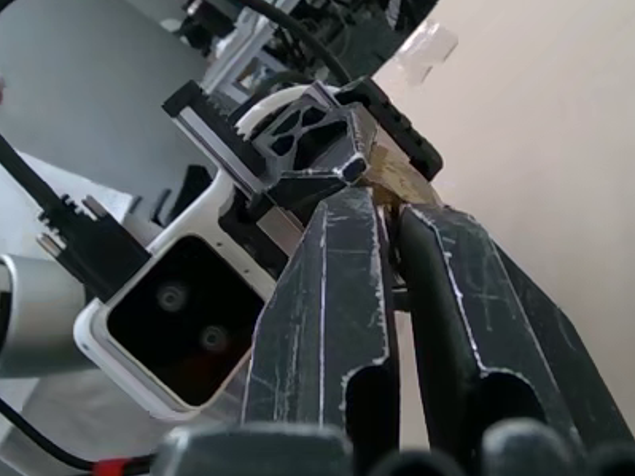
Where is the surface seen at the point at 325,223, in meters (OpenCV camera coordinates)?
(0.001, -0.002, 0.081)

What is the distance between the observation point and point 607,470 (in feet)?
0.187

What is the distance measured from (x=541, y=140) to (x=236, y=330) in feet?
0.744

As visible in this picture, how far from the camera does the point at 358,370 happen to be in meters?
0.064

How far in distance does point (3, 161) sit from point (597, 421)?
0.591ft

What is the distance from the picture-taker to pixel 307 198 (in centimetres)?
15.8

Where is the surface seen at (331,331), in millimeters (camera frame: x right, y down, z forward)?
(2, 10, 66)

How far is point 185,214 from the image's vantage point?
0.661ft

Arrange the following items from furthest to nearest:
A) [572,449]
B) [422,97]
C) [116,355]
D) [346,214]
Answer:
[422,97]
[116,355]
[346,214]
[572,449]

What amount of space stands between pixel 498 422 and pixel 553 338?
0.42 inches

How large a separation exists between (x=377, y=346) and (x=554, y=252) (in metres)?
0.248

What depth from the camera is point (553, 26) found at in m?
0.407

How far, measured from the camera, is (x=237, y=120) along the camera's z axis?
0.673ft

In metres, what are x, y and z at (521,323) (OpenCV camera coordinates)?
(0.022, 0.009, 0.068)

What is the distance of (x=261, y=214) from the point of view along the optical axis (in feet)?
0.586

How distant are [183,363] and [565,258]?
179mm

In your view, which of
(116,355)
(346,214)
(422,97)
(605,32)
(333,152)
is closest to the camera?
(346,214)

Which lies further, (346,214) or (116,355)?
(116,355)

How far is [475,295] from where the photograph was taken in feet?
0.228

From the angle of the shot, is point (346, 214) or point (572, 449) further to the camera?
point (346, 214)

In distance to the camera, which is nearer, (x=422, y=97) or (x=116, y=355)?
(x=116, y=355)

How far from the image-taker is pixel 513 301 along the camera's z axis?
70 mm

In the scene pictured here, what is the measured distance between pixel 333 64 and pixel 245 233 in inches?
3.38
